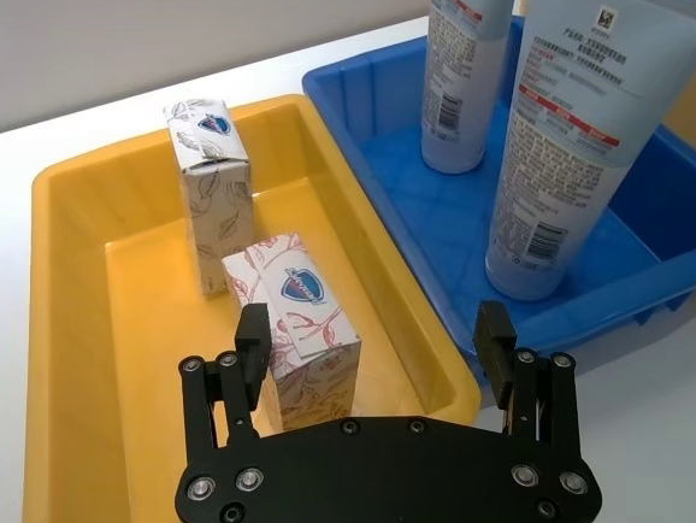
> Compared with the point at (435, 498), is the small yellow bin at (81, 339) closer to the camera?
no
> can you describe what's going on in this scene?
a black gripper is reaching over two plastic bins on a white surface. the yellow bin holds two small boxes with a leafy print, and the blue bin holds two pale tubes standing upright.
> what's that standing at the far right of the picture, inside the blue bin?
a pale plastic squeeze tube
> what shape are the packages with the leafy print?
rectangular boxes
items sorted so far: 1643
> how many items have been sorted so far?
1643 items have been sorted so far.
